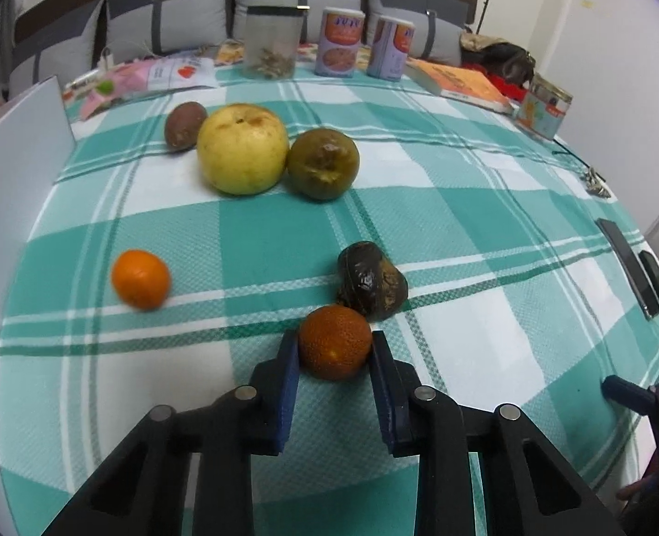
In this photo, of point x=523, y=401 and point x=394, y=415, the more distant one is point x=523, y=401.
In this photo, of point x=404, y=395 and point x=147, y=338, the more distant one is point x=147, y=338.
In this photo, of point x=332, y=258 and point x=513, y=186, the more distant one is point x=513, y=186.
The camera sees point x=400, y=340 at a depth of 13.8 centimetres.
